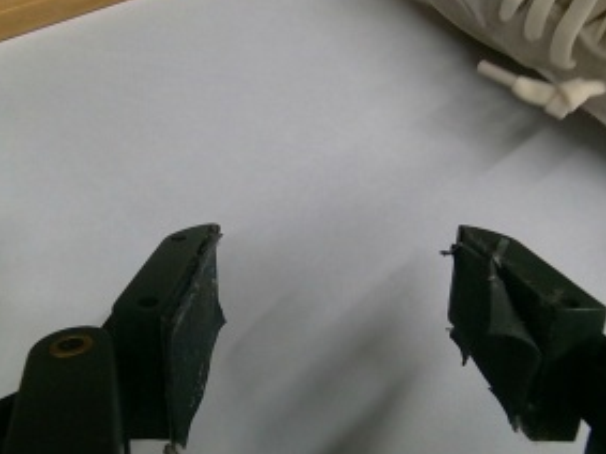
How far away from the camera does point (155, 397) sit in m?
0.066

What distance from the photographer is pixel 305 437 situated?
104mm

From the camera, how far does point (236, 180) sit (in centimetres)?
14.1

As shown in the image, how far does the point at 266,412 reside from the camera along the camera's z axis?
0.106 m

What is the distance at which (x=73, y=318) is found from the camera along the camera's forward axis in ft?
0.367

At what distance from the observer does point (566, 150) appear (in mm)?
167

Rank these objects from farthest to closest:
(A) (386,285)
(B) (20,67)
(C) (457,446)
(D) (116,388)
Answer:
1. (B) (20,67)
2. (A) (386,285)
3. (C) (457,446)
4. (D) (116,388)

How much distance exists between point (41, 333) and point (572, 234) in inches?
6.06

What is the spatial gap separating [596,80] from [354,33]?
3.55 inches

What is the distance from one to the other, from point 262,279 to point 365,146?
6.0 cm

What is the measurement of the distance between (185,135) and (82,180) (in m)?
0.034

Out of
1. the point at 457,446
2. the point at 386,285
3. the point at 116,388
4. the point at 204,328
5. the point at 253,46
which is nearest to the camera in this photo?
the point at 116,388

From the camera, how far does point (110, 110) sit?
149mm

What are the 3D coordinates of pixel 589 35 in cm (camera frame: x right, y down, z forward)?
(8.0, -5.3, 13.1)

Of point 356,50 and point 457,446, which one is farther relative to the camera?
point 356,50

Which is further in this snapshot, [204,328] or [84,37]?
[84,37]

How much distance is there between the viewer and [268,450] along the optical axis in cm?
10.2

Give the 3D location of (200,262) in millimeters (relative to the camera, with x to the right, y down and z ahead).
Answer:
(-18, 6, 81)

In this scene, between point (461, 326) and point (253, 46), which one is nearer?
point (461, 326)

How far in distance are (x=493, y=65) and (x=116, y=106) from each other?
0.137 meters

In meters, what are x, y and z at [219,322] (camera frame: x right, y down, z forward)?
(-0.020, 0.023, 0.112)

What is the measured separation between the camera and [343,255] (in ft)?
0.431

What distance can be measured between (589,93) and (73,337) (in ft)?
0.485
